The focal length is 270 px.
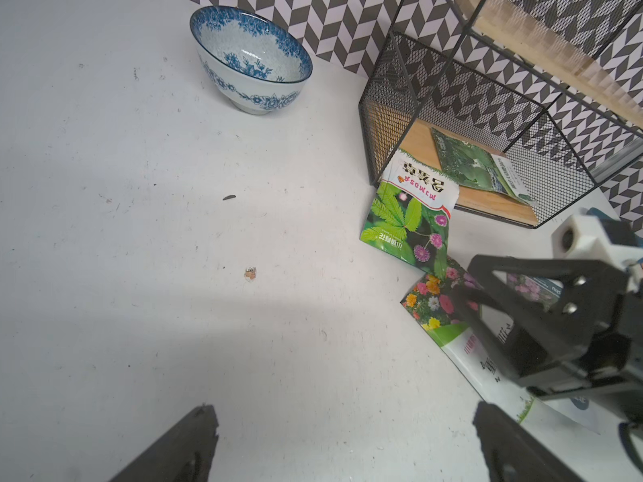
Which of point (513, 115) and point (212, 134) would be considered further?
point (513, 115)

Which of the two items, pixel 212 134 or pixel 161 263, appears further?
pixel 212 134

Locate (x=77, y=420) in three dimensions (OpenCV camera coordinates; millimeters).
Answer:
(-133, 92, 146)

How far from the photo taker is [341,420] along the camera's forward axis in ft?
0.631

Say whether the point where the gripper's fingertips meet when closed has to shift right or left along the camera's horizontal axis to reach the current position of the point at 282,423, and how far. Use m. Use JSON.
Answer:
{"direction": "left", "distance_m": 0.028}

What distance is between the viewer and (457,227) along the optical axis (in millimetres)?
366

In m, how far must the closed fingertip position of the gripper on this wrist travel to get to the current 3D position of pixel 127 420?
0.135

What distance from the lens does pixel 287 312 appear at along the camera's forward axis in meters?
0.217

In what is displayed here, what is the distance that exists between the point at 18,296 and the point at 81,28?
0.909ft

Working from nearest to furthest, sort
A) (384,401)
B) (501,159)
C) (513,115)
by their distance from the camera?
(384,401) < (501,159) < (513,115)

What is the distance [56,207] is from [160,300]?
98 mm

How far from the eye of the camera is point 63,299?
0.170 meters

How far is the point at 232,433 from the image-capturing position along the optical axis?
16.7 centimetres

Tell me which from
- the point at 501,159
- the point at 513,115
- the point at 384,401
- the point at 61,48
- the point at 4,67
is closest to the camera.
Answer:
the point at 384,401

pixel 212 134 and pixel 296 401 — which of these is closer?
pixel 296 401

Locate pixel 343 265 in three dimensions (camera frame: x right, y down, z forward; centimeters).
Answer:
(2.3, 2.3, 26.1)

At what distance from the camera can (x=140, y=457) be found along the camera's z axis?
64mm

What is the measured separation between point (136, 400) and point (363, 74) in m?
0.525

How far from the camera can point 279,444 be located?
0.172 meters

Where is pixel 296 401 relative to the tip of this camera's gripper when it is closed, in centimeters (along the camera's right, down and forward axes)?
(-1.9, 5.3, 9.5)

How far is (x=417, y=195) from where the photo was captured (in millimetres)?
334

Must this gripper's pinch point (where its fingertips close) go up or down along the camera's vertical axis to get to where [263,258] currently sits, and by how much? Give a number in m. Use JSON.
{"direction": "up", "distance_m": 0.040}

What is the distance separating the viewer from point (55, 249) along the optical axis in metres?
0.182

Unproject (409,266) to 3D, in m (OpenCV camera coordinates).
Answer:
(0.096, 0.027, 0.293)

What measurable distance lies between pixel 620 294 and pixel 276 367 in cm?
22.7

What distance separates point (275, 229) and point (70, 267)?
0.478 feet

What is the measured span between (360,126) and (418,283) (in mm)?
234
